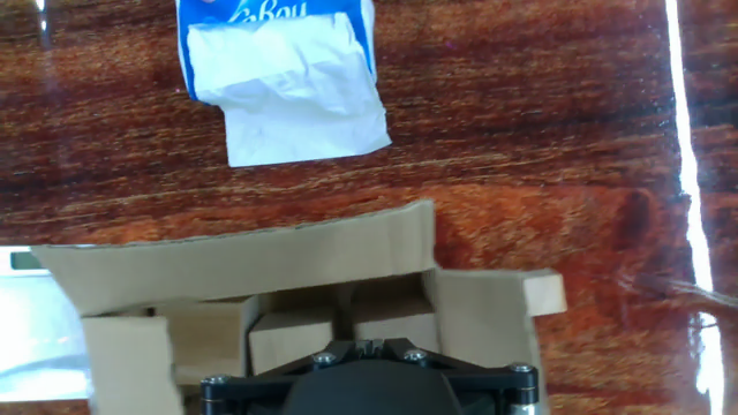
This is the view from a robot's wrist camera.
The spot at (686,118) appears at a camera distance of 44.8 centimeters.
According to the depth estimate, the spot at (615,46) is 44.3 centimeters from the camera.
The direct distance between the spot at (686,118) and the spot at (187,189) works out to 42.8 centimeters.
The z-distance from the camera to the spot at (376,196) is 44.1 centimeters.
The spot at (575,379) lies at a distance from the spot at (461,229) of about 16.4 centimeters.
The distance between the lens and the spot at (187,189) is 43.6 centimeters.
